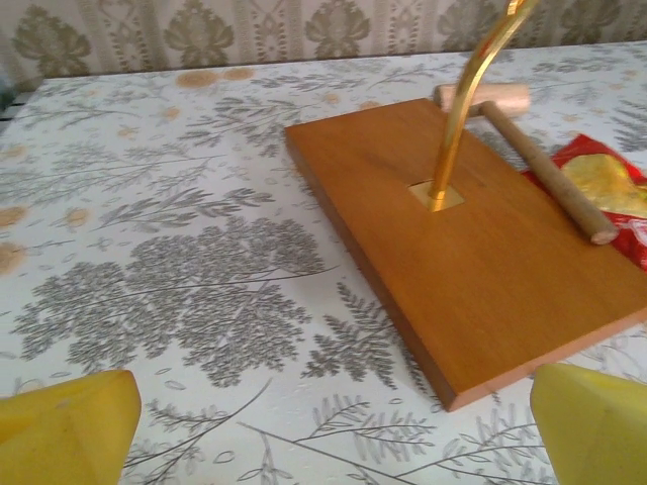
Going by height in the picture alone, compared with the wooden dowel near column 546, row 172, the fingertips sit lower.
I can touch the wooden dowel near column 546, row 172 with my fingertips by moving 12.9 centimeters right, 0.8 centimeters up and 16.0 centimeters forward.
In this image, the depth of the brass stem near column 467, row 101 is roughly 18.5 centimeters.
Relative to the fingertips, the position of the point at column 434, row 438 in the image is lower.
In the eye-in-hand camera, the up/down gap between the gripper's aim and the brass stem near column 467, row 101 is 5.1 centimeters up.
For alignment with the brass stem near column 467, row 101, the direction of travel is right.
